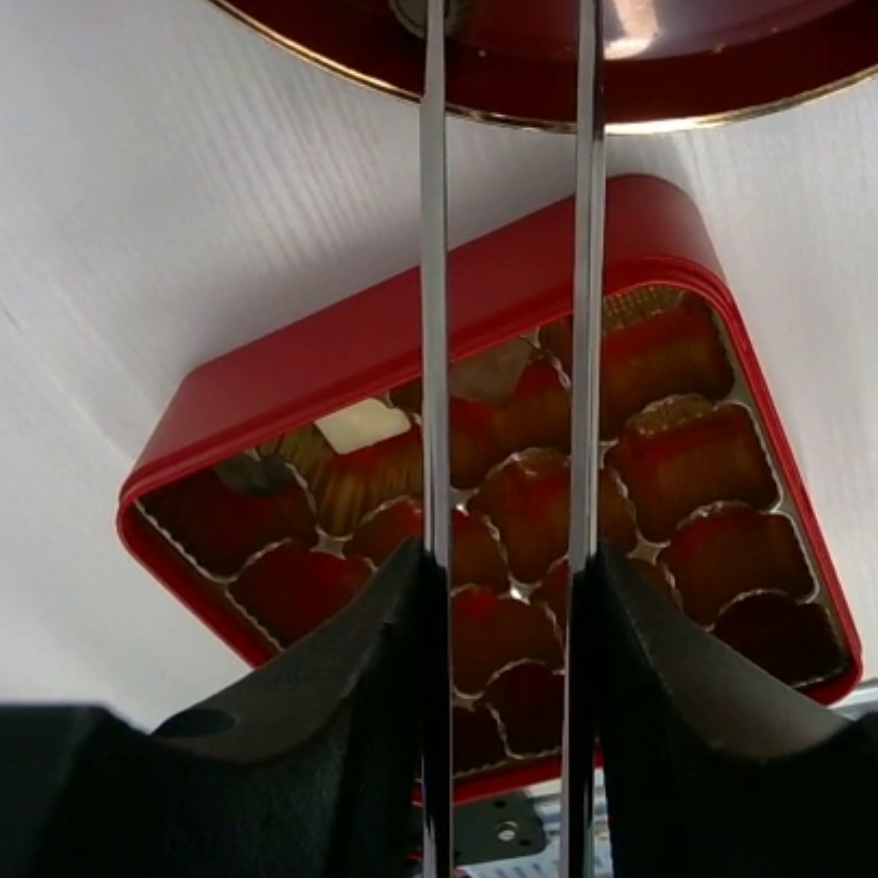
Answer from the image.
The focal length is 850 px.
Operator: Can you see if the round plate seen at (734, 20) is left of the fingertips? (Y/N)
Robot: N
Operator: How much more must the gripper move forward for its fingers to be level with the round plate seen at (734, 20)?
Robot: around 13.1 centimetres
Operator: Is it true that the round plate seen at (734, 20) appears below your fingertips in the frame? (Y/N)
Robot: N
